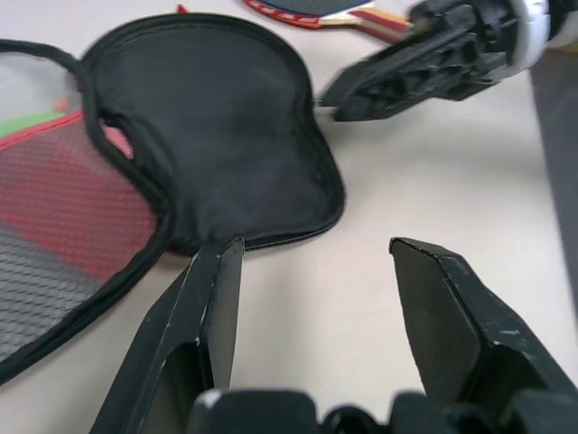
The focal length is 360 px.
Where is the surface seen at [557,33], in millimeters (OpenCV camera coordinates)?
(145, -99, 191)

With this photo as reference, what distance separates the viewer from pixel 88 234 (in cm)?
16.4

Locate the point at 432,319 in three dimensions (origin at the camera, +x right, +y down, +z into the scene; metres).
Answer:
(0.031, 0.023, 0.078)

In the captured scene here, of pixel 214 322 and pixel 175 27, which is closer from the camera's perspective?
pixel 214 322

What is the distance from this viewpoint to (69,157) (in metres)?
0.184

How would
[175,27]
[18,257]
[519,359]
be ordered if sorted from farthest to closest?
[175,27] → [18,257] → [519,359]

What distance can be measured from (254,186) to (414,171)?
11.5 centimetres

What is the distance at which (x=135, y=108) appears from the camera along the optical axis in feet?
0.767

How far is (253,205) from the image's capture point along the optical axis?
20.1 centimetres

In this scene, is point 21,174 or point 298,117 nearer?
point 21,174

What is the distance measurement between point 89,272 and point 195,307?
0.370ft

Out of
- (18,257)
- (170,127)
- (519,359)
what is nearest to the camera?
(519,359)

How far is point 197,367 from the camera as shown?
0.204 feet

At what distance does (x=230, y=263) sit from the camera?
88 mm

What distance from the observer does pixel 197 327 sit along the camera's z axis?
0.204 ft

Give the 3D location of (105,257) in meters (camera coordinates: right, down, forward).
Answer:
(-0.083, 0.018, 0.159)

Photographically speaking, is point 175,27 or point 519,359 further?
point 175,27

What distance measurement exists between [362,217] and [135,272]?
130 millimetres

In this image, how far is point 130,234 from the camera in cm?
16.6

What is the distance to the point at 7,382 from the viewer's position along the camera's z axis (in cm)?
13.4

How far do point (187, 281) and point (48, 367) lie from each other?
10.9 centimetres

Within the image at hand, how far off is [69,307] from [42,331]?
1.2 centimetres

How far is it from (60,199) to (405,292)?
0.164m
